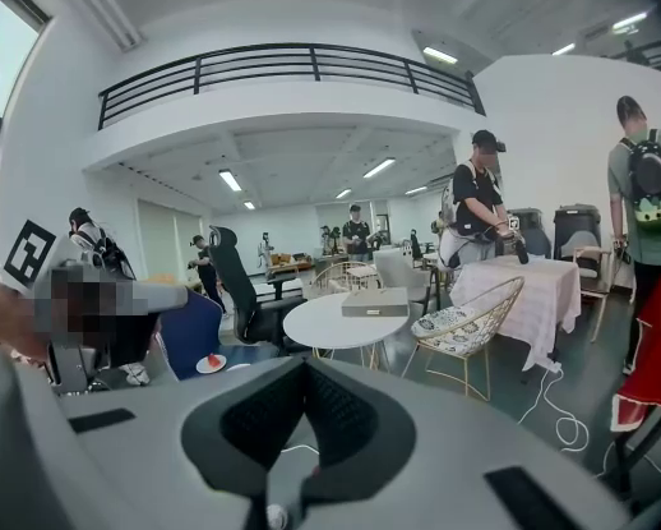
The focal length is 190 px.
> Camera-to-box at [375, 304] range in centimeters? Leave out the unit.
67
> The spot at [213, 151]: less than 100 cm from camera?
No.
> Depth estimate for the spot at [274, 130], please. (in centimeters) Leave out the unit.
244
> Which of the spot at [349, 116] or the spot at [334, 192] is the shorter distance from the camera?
spot at [349, 116]
